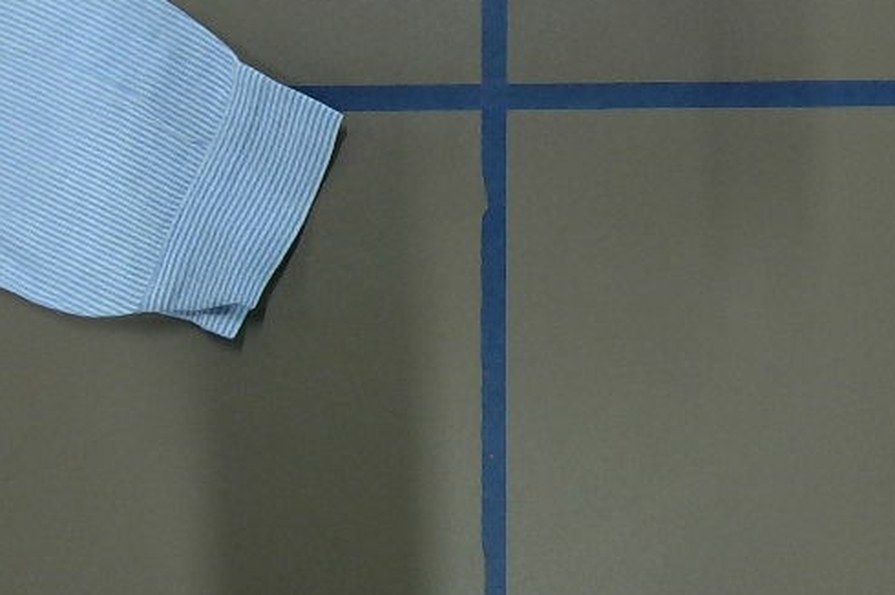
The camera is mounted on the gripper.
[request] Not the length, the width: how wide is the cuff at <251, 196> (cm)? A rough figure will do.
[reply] 4 centimeters
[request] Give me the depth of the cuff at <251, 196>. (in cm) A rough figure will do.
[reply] 33 centimeters
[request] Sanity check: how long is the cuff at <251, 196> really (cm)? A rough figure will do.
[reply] 10 centimeters
